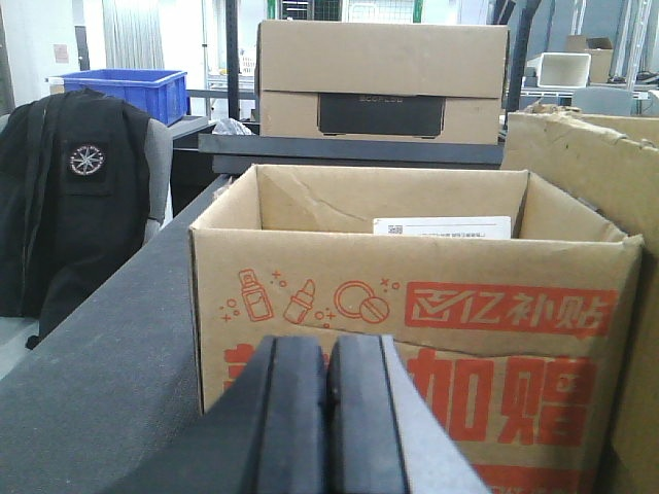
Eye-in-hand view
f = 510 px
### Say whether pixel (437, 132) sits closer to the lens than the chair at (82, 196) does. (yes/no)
yes

